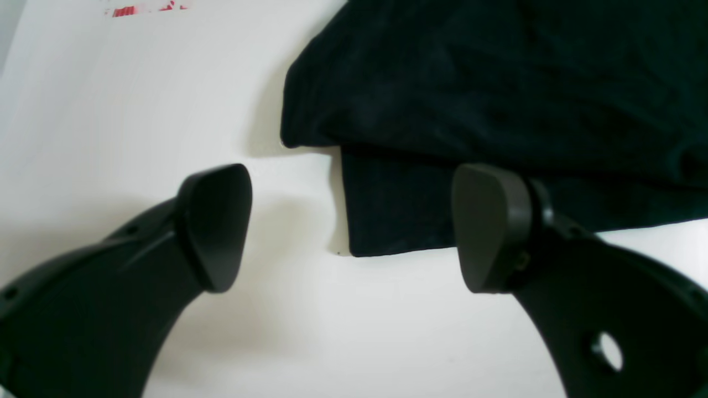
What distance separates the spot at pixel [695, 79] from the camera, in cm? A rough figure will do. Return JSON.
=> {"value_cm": 16}
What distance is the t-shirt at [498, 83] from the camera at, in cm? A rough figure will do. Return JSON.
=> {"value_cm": 18}
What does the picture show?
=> A dark piece of fabric lies partly folded on a white surface, with two black gripper fingers in the foreground.
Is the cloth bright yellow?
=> No, the cloth is a very dark colour, close to black.
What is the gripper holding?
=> Nothing visible
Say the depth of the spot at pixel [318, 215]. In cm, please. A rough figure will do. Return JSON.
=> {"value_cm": 19}
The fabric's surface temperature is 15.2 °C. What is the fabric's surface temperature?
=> The fabric's surface temperature is 15.2 °C.
